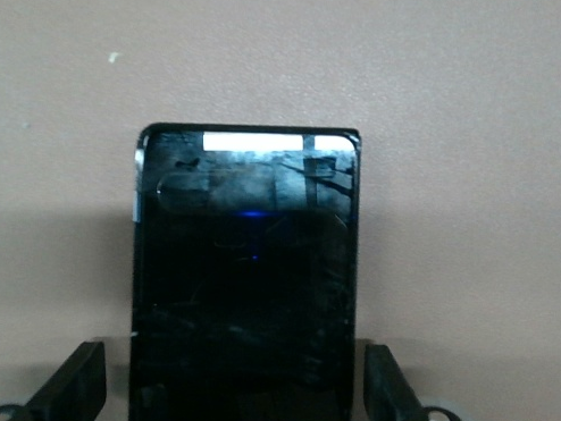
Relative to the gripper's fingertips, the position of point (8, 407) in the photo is lower.
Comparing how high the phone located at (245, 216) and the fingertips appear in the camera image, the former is higher.
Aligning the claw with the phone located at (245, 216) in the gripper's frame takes 0.005 meters to the right and 0.056 meters up.
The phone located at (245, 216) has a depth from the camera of 0.137 meters.
